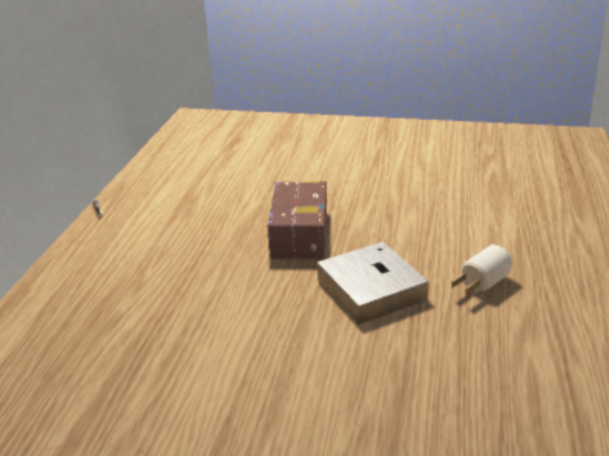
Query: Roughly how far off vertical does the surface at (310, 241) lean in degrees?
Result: 0 degrees
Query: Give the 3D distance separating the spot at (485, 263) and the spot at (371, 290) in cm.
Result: 9cm
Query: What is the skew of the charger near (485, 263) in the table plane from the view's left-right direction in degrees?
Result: 43 degrees
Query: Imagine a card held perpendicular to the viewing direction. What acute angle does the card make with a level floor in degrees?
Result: 59 degrees
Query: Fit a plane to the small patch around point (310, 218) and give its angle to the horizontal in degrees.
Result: 2 degrees
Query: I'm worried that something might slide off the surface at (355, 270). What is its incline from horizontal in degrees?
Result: 0 degrees
